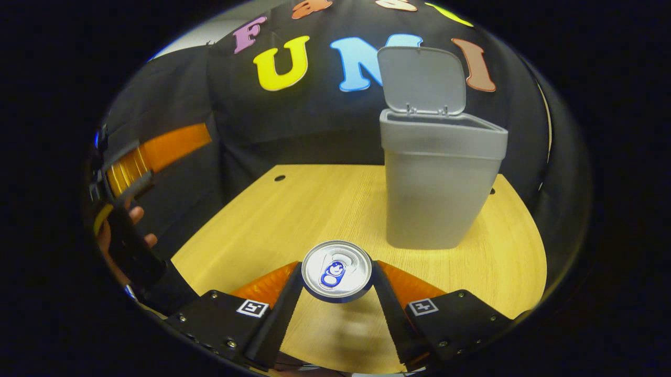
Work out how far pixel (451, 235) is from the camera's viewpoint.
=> approx. 26.5 centimeters
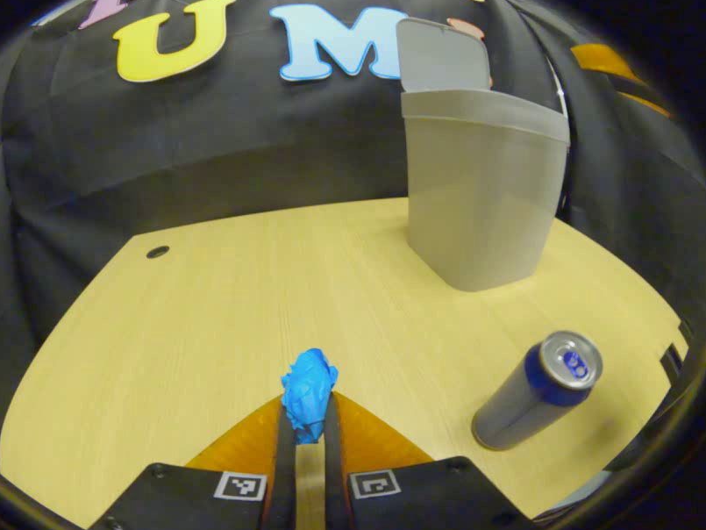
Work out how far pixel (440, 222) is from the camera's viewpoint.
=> approx. 38.7 centimeters
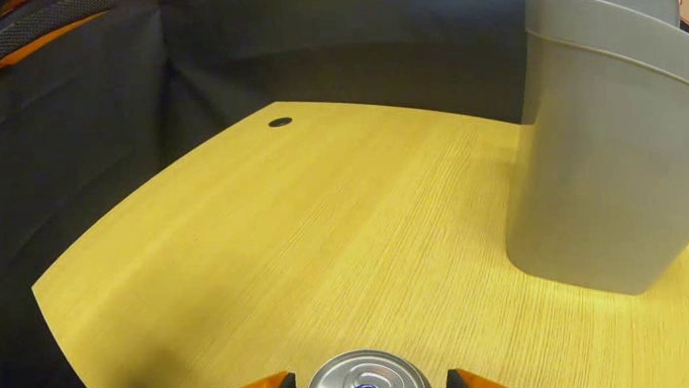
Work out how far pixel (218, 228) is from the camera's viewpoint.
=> approx. 38.2 centimeters
